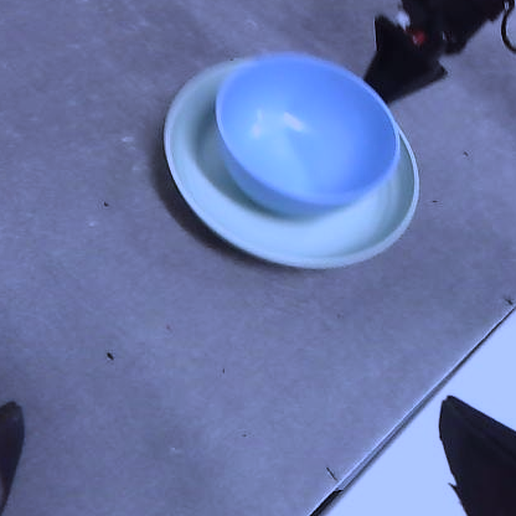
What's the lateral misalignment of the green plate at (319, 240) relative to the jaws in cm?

To be in line with the green plate at (319, 240), the fingertips should slide 6.6 cm to the right.

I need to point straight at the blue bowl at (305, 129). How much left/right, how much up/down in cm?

In the plane normal to the approach direction, the tool must move to align with the blue bowl at (305, 129) by 5.9 cm to the right and 2.3 cm up.

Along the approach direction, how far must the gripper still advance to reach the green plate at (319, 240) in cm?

Depth-wise, along the approach, the green plate at (319, 240) lies in front of the fingers by 31.9 cm.

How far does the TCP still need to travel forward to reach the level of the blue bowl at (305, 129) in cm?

Measured along the approach axis, the fingertips are short of the blue bowl at (305, 129) by 38.5 cm.

